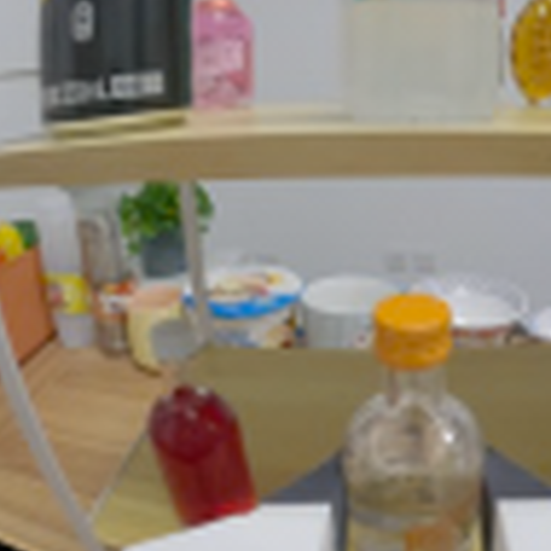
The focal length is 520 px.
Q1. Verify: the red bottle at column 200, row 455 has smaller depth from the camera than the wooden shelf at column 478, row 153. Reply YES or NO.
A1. NO

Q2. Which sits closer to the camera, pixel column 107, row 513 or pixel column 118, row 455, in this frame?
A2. pixel column 107, row 513

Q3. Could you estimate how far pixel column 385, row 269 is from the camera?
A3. 2.066 meters

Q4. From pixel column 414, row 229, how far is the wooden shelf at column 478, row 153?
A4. 1.943 meters

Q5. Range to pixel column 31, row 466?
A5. 0.468 meters

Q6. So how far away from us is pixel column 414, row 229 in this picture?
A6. 1.976 meters

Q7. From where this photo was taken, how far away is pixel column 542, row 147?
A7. 0.104 meters

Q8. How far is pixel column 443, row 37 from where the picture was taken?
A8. 0.113 meters

